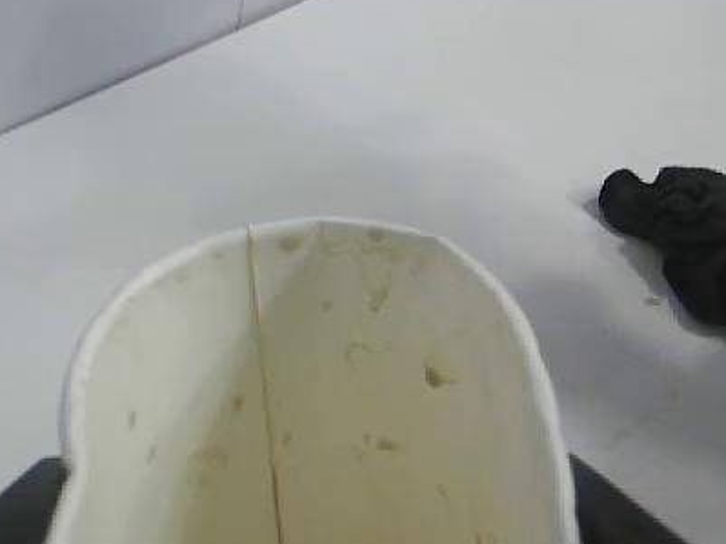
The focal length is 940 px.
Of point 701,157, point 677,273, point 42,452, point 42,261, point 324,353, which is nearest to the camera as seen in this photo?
point 324,353

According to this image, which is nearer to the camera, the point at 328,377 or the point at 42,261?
the point at 328,377

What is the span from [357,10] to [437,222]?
0.194 meters

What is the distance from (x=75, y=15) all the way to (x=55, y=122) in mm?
50

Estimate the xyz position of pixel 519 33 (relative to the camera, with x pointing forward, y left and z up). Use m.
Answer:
(0.589, -0.096, 0.146)

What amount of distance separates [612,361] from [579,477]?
0.978ft

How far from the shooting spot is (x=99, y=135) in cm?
43.6

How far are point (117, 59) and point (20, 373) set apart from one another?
7.54 inches

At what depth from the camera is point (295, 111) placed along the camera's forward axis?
1.584ft

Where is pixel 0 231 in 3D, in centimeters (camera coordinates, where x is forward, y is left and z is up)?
(38.1, 14.9, 1.6)

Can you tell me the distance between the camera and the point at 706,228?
1.403ft

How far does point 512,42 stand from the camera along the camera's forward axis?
1.902ft

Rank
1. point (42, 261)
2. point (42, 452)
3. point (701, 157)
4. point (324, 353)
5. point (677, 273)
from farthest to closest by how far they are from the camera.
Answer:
point (701, 157) → point (677, 273) → point (42, 261) → point (42, 452) → point (324, 353)

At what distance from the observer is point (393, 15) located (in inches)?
22.77

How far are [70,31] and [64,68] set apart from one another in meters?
0.018

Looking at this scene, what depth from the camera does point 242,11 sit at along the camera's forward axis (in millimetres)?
527

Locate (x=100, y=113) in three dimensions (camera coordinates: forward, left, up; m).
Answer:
(0.449, 0.126, 0.076)

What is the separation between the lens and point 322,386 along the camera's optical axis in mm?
152

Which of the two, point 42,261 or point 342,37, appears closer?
point 42,261

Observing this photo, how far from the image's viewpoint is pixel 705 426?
1.266ft

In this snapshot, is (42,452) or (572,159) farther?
(572,159)

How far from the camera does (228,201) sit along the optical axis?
423 mm

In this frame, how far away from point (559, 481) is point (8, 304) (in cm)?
29.4
